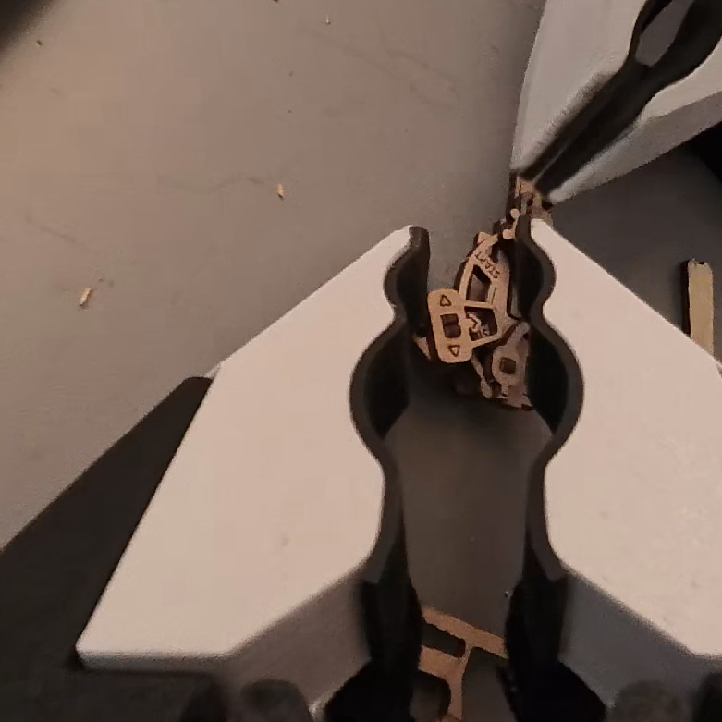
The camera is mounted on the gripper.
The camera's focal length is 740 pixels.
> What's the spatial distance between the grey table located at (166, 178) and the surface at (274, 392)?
About 0.070 m.
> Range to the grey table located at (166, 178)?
About 0.148 m.
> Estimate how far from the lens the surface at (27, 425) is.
About 0.133 m.
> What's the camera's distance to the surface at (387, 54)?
About 0.170 m.
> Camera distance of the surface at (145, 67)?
About 0.151 m.
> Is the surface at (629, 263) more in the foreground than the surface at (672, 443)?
Nope.
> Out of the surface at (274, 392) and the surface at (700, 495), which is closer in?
The surface at (700, 495).
